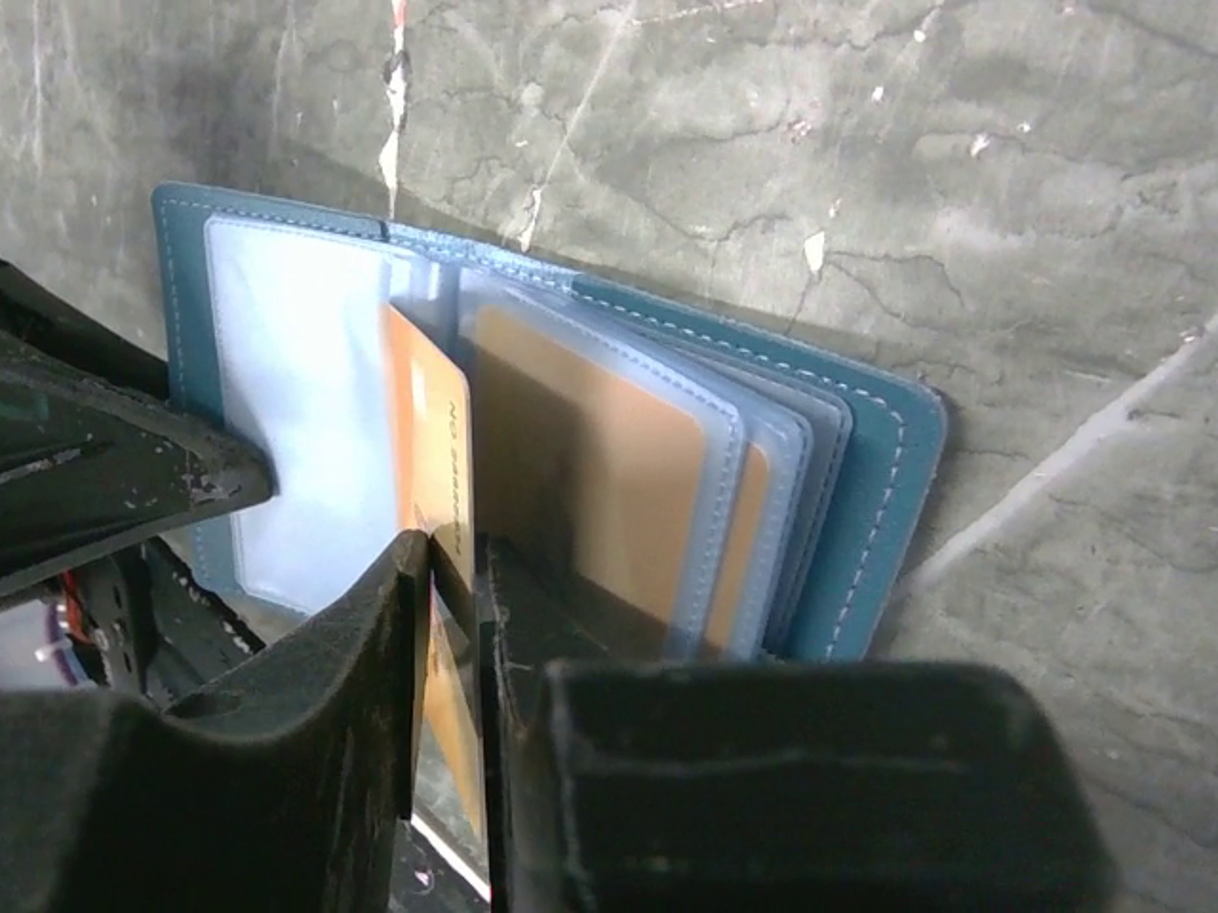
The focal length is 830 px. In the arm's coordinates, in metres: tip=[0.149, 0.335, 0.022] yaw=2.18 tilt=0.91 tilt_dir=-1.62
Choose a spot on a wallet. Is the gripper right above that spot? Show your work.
Wallet: at (707, 457)
Spot straight below the gripper: (518, 528)
Gap right in the picture ≈ 0.049 m
Gap up in the picture ≈ 0.033 m
Picture right, in the arm's axes = (cos(yaw), sin(yaw)) = (cos(2.18), sin(2.18)) = (-0.572, 0.820)
Picture up, in the arm's axes = (-sin(yaw), cos(yaw)) = (-0.820, -0.572)
Move = gap right × picture right + gap up × picture up = 0.049 × (-0.572, 0.820) + 0.033 × (-0.820, -0.572) = (-0.055, 0.021) m
Goal = tip + move = (0.149, 0.335) + (-0.055, 0.021) = (0.094, 0.356) m
Length of the move = √((-0.055)² + 0.021²) = 0.059 m
Lined up (within 0.02 m)? 0.059 ≥ 0.02, so no
